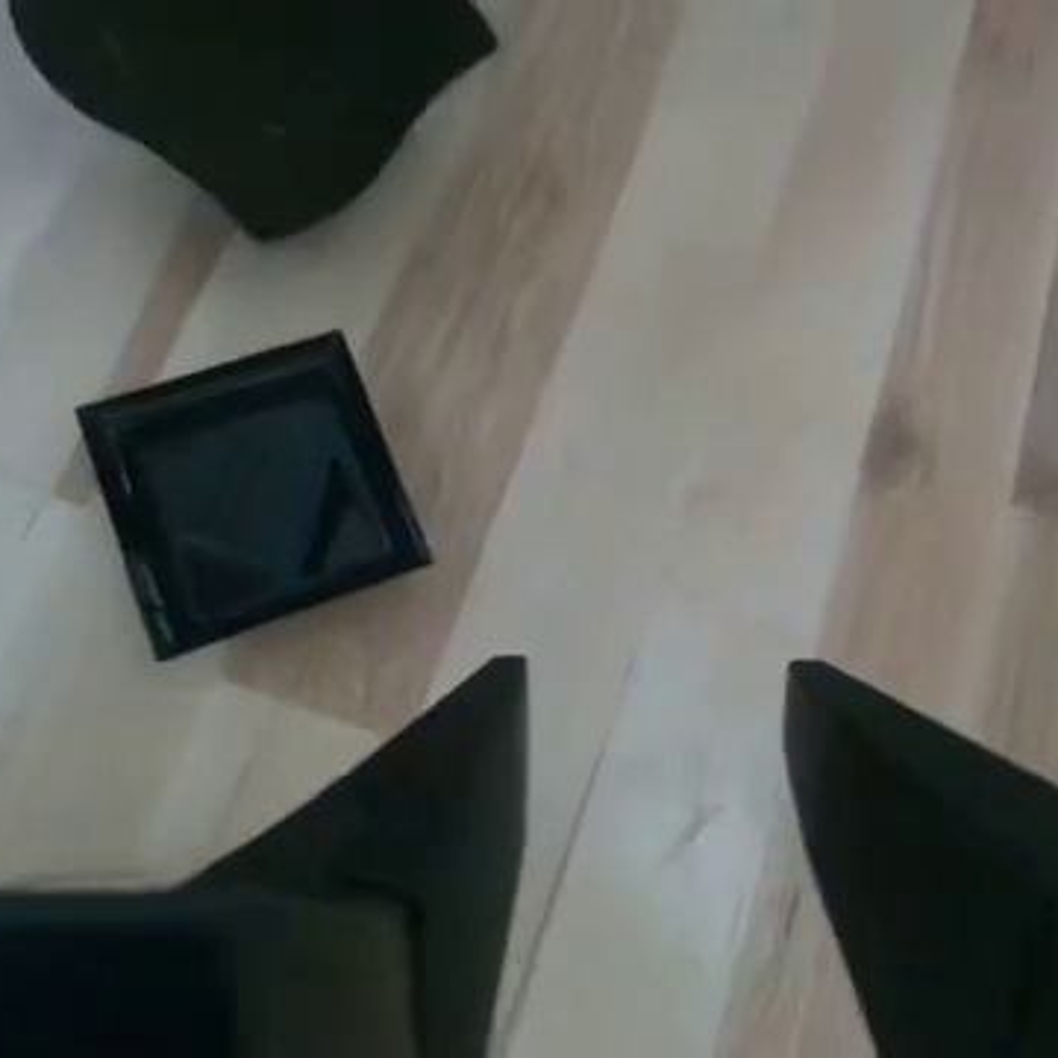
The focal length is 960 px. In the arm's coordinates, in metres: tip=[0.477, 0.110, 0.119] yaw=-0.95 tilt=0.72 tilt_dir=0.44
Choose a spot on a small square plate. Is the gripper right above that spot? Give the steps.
Small square plate: at (263, 518)
Where the gripper would land: (531, 791)
Error right in the picture ≈ -0.064 m
Error up in the picture ≈ 0.060 m
Picture right, in the arm's axes = (cos(yaw), sin(yaw)) = (cos(-0.95), sin(-0.95)) = (0.582, -0.813)
Picture up, in the arm's axes = (-sin(yaw), cos(yaw)) = (0.813, 0.582)
Move = error right · picture right + error up · picture up = -0.064 · (0.582, -0.813) + 0.060 · (0.813, 0.582) = (0.012, 0.087) m
New position = tip + move = (0.477, 0.110) + (0.012, 0.087) = (0.489, 0.197) m
Distance to move = √(0.012² + 0.087²) = 0.088 m
Lined up (within 0.02 m)? 0.088 ≥ 0.02, so no
